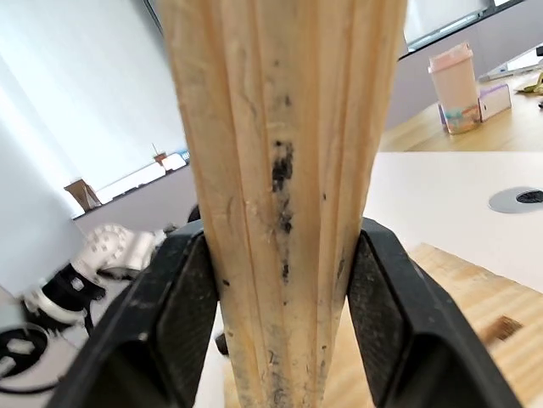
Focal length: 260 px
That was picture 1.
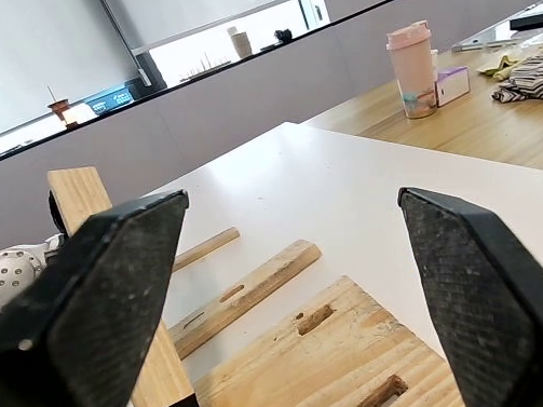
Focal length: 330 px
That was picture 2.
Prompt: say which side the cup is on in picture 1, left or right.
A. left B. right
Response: B

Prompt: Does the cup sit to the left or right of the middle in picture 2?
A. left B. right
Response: B

